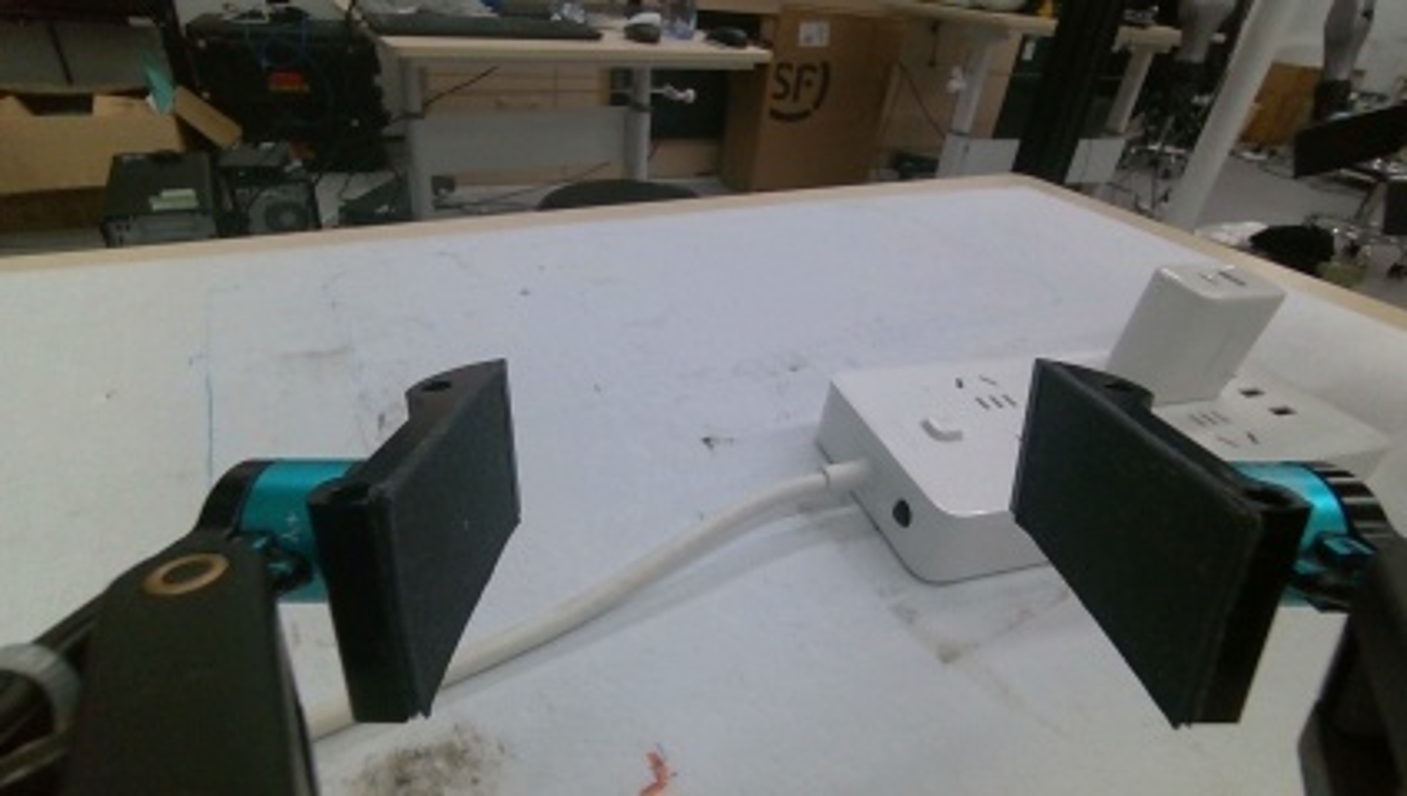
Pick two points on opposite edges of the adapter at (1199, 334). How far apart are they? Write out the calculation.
True size ≈ 4.8 cm
Edges: (1141, 299), (1243, 361)
Apparent size = √((1243 − 1141)² + (361 − 299)²) = 119 px
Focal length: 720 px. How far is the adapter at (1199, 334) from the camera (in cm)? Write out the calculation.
Depth = focal length × true size ÷ apparent size = 720 × 4.8 ÷ 119 = 29.0 cm
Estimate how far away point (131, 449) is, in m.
0.253
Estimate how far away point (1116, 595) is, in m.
0.085
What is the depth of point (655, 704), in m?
0.190
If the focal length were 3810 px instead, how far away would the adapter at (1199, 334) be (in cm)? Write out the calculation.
Depth = focal length × true size ÷ apparent size = 3810 × 4.8 ÷ 119 = 153.7 cm
